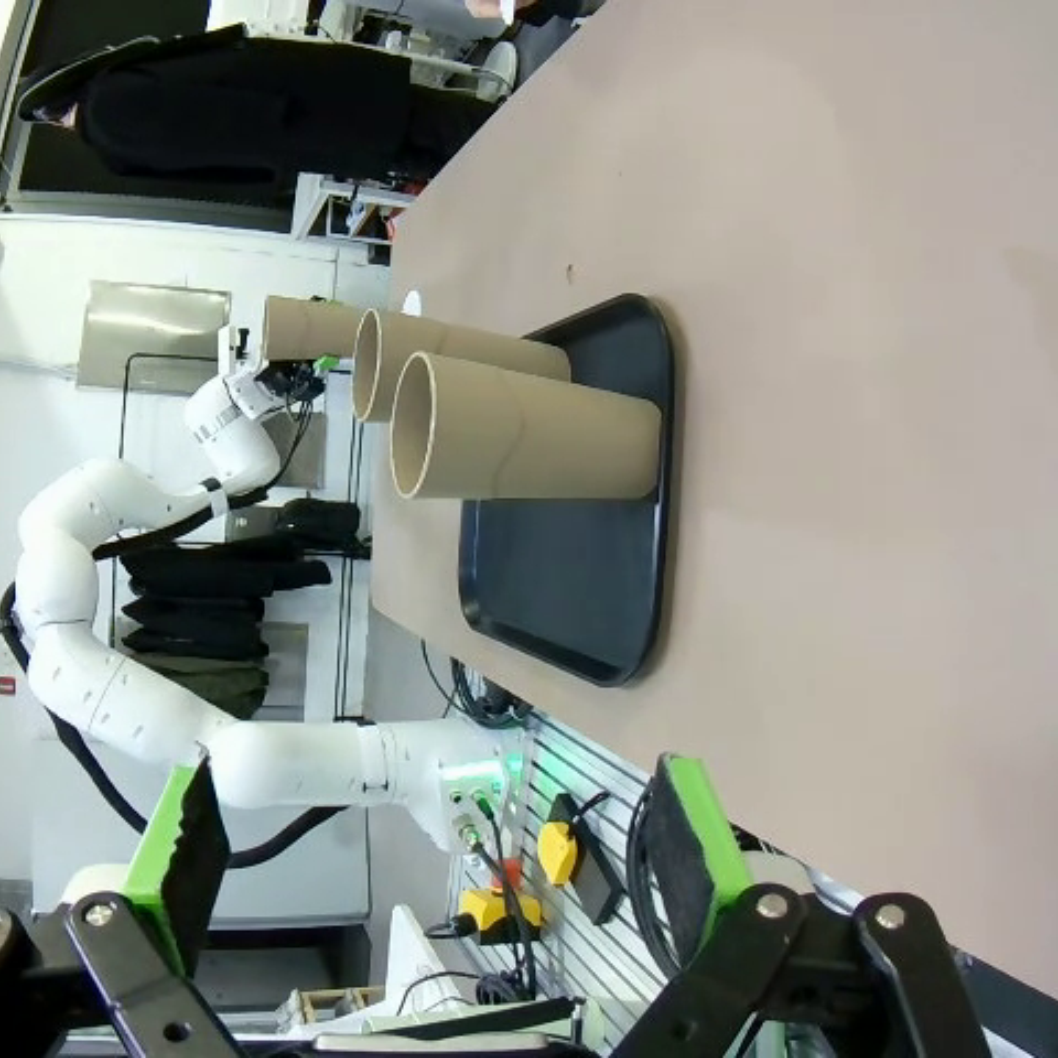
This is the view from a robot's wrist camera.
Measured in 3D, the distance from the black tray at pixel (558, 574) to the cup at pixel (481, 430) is 8.5 inches.
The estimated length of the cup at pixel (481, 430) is 6.7 inches.
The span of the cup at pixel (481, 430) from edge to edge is 2.8 inches.
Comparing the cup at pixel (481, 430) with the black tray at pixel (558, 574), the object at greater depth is the black tray.
